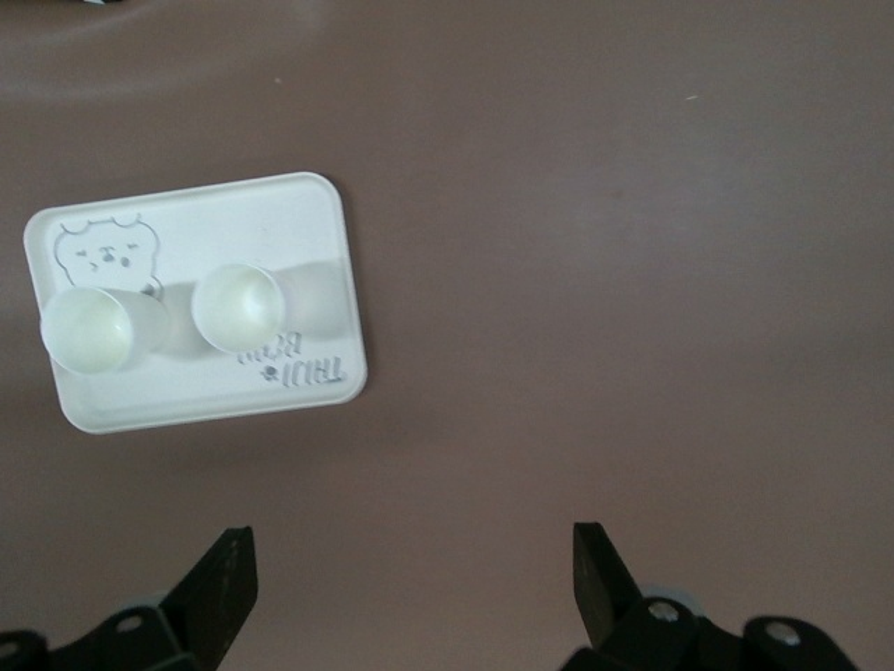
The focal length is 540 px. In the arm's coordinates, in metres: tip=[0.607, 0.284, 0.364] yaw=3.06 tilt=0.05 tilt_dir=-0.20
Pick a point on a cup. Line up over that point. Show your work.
Cup: at (94, 329)
Where the gripper would land: (454, 356)
Error right in the picture ≈ -0.301 m
Error up in the picture ≈ 0.038 m
Picture right, in the arm's axes = (cos(yaw), sin(yaw)) = (cos(3.06), sin(3.06)) = (-0.997, 0.082)
Picture up, in the arm's axes = (-sin(yaw), cos(yaw)) = (-0.082, -0.997)
Move = error right × picture right + error up × picture up = -0.301 × (-0.997, 0.082) + 0.038 × (-0.082, -0.997) = (0.297, -0.063) m
Goal = tip + move = (0.607, 0.284) + (0.297, -0.063) = (0.904, 0.221) m
Length of the move = √(0.297² + (-0.063)²) = 0.304 m
Lined up already (within 0.02 m)? 0.304 ≥ 0.02, so no
